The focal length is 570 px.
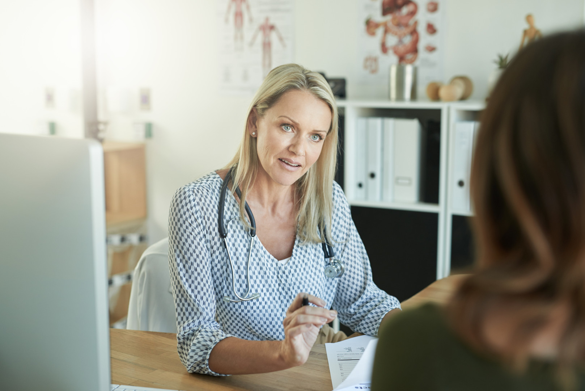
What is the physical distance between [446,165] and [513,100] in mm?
1968

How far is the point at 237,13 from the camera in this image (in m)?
3.23

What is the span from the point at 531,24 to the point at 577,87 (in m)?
2.17

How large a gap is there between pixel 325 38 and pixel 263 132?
5.37ft

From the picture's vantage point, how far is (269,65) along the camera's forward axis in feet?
10.4

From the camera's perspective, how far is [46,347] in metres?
0.71

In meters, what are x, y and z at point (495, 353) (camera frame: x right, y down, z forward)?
(0.18, 0.14, 0.51)

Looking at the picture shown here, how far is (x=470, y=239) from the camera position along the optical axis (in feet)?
8.04

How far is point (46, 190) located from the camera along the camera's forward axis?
0.68 m

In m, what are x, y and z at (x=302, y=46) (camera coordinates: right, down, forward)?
(0.06, -0.81, 3.06)

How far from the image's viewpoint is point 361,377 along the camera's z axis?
3.47 feet

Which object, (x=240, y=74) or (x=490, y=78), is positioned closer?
(x=490, y=78)

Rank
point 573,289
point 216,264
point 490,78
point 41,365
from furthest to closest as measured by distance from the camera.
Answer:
1. point 490,78
2. point 216,264
3. point 41,365
4. point 573,289

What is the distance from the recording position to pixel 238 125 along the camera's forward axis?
3.33 m

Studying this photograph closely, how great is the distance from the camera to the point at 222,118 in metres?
3.39

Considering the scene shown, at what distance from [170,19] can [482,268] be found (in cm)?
324

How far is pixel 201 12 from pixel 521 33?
5.86 feet

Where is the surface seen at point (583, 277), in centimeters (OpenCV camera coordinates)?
(25, 7, 49)

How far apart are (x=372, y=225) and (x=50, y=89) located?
2367 mm

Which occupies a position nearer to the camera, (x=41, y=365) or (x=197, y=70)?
(x=41, y=365)

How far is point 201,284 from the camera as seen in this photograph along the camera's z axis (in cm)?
126

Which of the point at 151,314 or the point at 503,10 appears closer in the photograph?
the point at 151,314

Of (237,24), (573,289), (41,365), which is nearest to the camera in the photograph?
(573,289)
